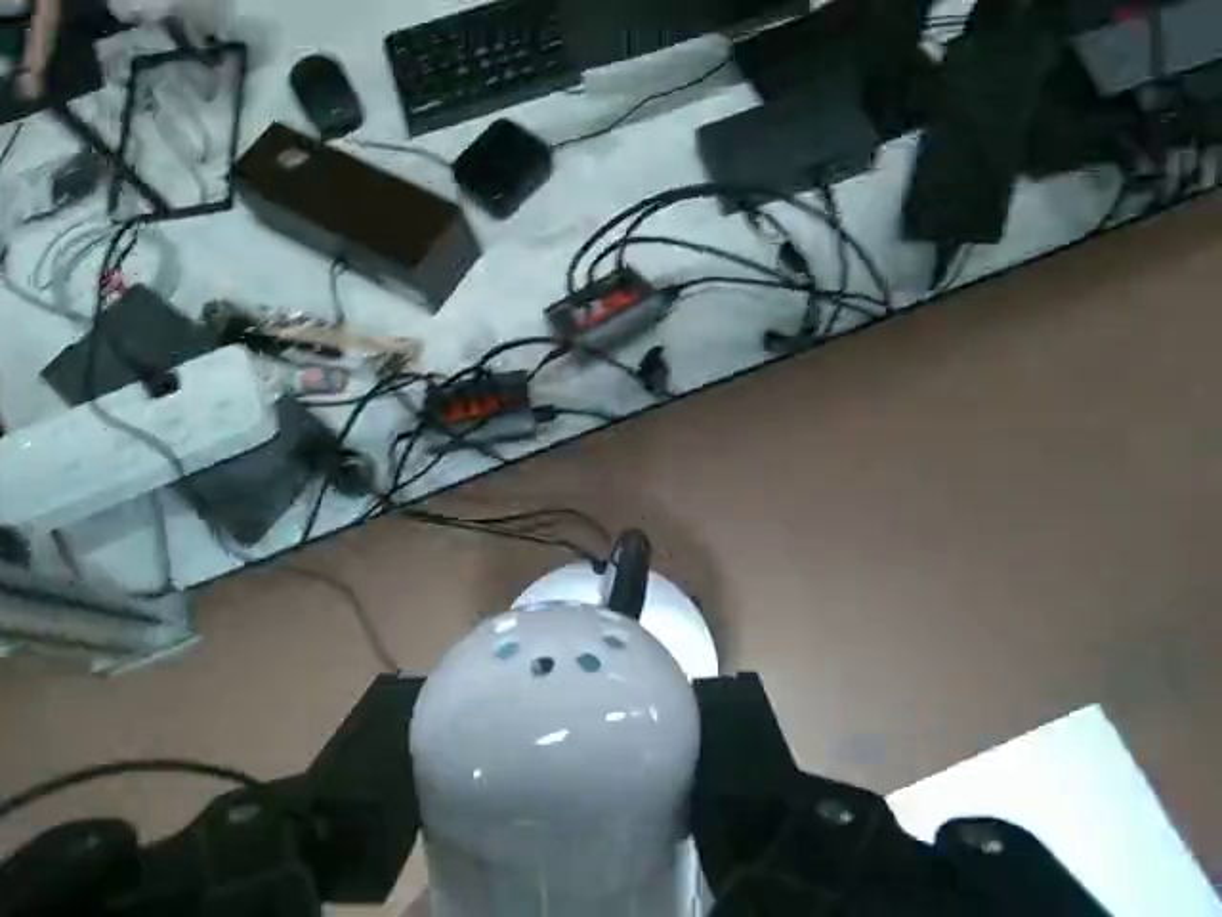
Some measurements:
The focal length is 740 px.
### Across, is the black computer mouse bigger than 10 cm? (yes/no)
No.

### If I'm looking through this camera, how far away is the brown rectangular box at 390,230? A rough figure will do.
63 cm.

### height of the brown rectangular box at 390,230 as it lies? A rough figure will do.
7 cm.

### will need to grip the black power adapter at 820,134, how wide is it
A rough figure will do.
9 cm.

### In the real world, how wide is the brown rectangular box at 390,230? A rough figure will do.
8 cm.

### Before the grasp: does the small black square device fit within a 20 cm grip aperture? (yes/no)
Yes.

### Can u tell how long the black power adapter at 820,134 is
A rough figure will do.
15 cm.

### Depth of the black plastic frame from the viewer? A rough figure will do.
80 cm.

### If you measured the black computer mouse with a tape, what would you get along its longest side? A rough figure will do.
8 cm.

